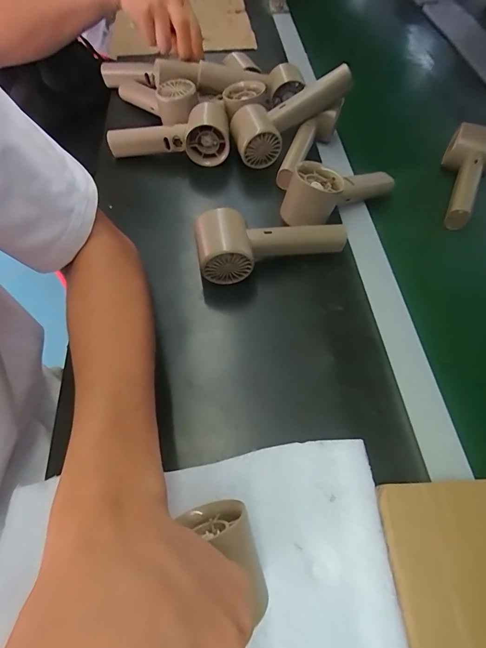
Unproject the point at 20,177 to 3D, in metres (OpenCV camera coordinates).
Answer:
(-0.143, -0.094, 0.220)

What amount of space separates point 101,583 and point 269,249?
0.303 meters

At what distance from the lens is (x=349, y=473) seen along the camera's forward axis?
10.50 inches

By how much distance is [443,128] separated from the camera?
862mm

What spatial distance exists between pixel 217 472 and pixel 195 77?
1.665 feet

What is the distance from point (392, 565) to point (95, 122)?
33.63 inches

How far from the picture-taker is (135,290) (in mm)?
268

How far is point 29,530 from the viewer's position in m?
0.251

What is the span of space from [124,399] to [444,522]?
241mm

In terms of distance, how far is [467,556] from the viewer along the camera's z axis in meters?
0.237

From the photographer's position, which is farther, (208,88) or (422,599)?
(208,88)

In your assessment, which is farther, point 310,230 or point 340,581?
point 310,230

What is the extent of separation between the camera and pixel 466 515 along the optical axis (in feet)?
0.815

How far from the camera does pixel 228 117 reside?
0.467 metres

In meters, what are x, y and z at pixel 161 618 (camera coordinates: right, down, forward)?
(-0.029, 0.106, 0.124)

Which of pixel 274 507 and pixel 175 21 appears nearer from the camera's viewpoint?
pixel 274 507

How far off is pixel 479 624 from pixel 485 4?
52.83 inches

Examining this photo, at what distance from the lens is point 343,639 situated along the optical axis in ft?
0.727

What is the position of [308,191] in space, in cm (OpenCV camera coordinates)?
(6.9, -13.9, 35.9)

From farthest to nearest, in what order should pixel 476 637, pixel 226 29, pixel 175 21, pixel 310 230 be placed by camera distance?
pixel 226 29, pixel 175 21, pixel 310 230, pixel 476 637

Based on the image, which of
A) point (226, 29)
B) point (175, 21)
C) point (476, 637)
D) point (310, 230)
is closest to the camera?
point (476, 637)

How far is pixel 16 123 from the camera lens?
224mm

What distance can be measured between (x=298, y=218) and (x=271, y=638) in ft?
1.222
